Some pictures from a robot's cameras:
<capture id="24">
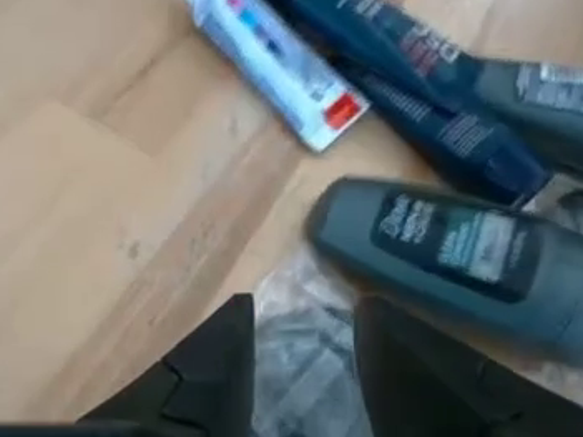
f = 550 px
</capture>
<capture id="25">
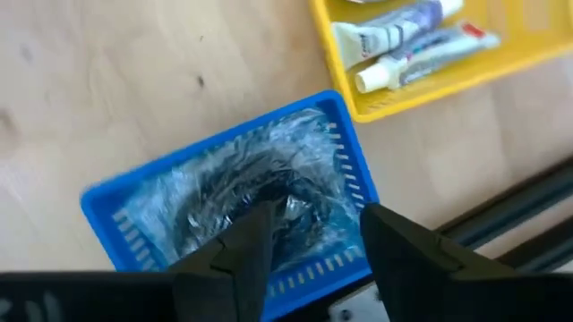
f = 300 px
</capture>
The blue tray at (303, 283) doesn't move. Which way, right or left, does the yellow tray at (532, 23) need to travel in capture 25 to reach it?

Left.

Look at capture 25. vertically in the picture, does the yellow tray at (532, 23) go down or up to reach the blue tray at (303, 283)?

Down.

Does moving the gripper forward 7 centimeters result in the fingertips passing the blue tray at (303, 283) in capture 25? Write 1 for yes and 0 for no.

1

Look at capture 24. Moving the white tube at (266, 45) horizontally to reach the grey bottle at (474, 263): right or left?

Right.

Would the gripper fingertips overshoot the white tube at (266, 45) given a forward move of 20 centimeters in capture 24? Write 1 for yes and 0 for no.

1

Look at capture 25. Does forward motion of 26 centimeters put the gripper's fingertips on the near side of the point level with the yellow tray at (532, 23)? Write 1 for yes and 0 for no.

0

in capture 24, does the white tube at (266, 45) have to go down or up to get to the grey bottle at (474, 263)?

Down.

